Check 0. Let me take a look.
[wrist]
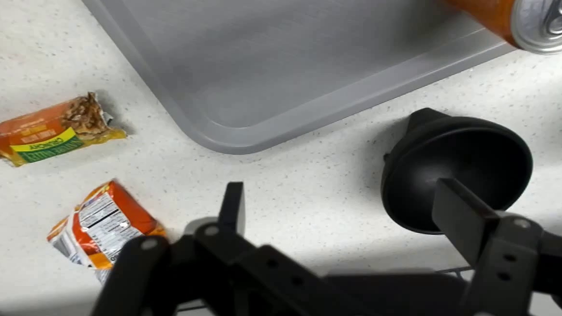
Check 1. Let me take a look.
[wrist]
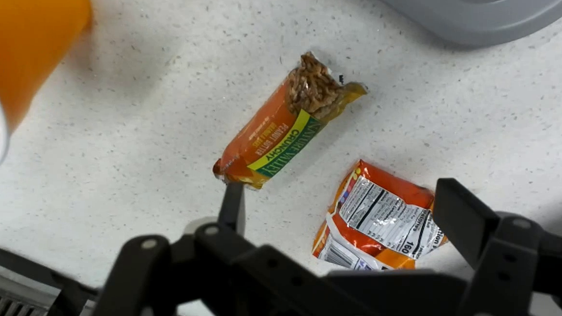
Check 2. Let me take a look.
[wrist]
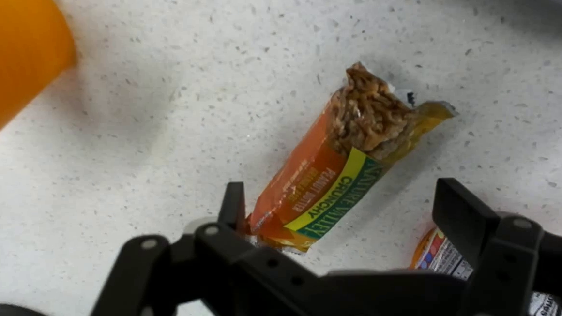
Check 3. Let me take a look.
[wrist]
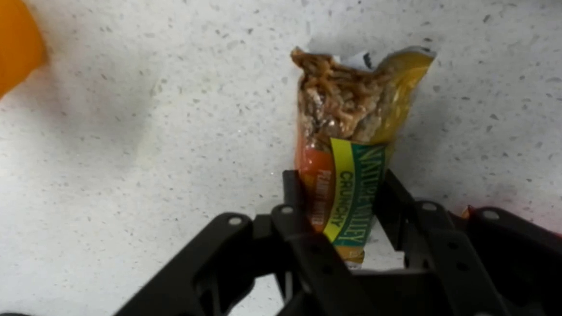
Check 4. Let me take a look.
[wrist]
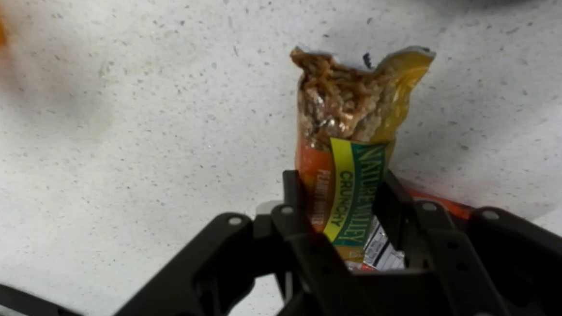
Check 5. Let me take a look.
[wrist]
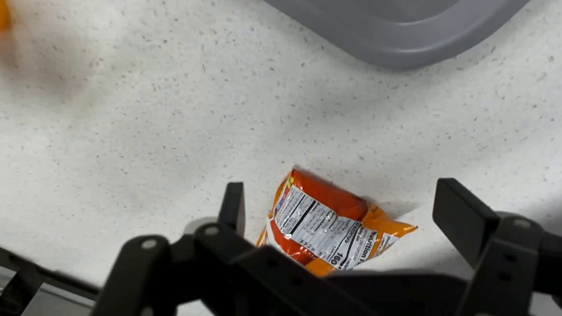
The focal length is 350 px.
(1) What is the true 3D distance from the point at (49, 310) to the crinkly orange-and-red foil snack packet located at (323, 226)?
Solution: Measured in 3D, the distance from the point at (49, 310) to the crinkly orange-and-red foil snack packet located at (323, 226) is 351 millimeters.
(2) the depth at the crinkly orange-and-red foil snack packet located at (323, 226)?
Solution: Looking through the camera, the crinkly orange-and-red foil snack packet located at (323, 226) is about 287 millimeters away.
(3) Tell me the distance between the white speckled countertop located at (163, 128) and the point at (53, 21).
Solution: The vector from the white speckled countertop located at (163, 128) to the point at (53, 21) has a length of 98 millimeters.
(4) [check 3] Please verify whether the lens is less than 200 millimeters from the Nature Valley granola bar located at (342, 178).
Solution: yes
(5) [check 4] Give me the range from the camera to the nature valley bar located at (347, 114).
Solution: The photo places the nature valley bar located at (347, 114) at a depth of 131 millimeters.
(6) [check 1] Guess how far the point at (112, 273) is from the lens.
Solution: Along the camera's viewing axis, the point at (112, 273) is 93 millimeters out.
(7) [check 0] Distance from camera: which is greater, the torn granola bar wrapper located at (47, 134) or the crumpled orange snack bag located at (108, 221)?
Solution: Between the crumpled orange snack bag located at (108, 221) and the torn granola bar wrapper located at (47, 134), the one that lies farther from the camera is the crumpled orange snack bag.
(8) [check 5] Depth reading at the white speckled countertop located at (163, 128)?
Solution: Measured from the camera, the white speckled countertop located at (163, 128) is 272 millimeters away.
